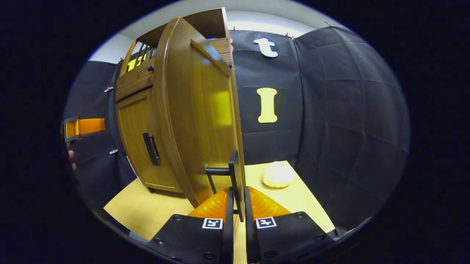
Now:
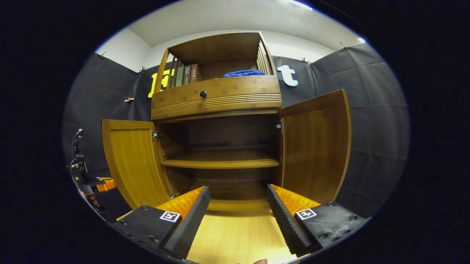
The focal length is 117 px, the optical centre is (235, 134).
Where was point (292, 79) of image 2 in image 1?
[271, 51]
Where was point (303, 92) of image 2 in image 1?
[283, 63]
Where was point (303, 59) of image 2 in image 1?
[286, 34]
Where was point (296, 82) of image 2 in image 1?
[275, 53]
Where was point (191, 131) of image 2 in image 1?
hidden
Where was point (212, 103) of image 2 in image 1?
hidden
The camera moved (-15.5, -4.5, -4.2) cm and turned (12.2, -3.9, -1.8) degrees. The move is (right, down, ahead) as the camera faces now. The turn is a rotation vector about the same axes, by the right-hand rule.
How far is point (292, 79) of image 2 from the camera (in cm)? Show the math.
Match in image 1: (271, 51)
Lens distortion: too large to triangulate
Depth: about 92.4 cm
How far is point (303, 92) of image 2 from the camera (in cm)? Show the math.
Match in image 1: (283, 63)
Lens distortion: too large to triangulate
Depth: about 93.6 cm
